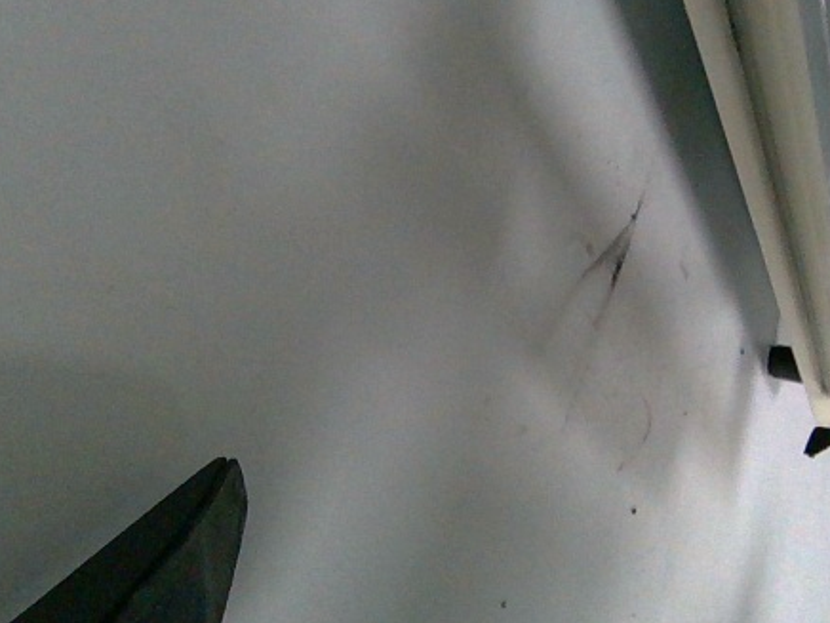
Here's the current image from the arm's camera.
(1) How far ahead of your fingertips is the oven at (760, 160), counting only the way the gripper faces?
A) 11.1 centimetres B) 18.1 centimetres
Solution: A)
(2) Is the oven at (760, 160) left or right of the gripper, and by how much?
A) right 6.7 centimetres B) left 6.7 centimetres
Solution: A)
